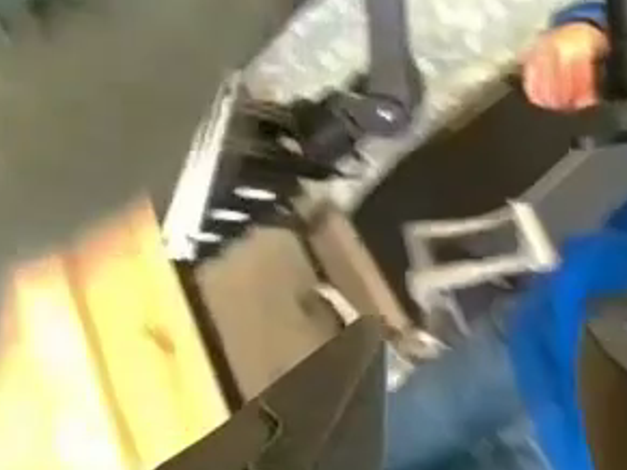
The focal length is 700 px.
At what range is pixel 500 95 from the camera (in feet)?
7.525

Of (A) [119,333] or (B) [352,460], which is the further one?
(A) [119,333]

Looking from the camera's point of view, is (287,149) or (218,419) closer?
(218,419)

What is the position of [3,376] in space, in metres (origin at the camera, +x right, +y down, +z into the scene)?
(-0.168, 0.078, 0.418)

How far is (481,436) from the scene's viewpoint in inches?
38.58

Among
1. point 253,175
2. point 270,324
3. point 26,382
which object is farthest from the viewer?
point 270,324

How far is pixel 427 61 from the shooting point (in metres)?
2.463

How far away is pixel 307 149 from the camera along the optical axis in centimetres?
78.6

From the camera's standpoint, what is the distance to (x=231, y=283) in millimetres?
2074

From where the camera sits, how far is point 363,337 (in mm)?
97

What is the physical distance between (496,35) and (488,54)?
0.070 m

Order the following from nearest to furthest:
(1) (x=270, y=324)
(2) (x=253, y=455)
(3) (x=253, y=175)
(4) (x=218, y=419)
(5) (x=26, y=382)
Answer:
(2) (x=253, y=455) < (5) (x=26, y=382) < (4) (x=218, y=419) < (3) (x=253, y=175) < (1) (x=270, y=324)

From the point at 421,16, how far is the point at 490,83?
1.199 feet

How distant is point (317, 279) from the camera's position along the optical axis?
242.1 cm

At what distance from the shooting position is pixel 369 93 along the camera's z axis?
2.440 ft

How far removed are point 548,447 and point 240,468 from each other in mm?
919

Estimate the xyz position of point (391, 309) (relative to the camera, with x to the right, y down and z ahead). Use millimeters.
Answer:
(281, 264, 2477)

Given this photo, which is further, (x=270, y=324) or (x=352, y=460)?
(x=270, y=324)

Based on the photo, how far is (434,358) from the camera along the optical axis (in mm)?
1056

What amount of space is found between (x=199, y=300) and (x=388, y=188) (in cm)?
201.7

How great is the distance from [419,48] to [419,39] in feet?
0.100

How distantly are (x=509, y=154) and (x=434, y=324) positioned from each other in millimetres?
689

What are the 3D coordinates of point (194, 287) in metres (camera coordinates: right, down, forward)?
(-0.090, 0.041, 0.571)
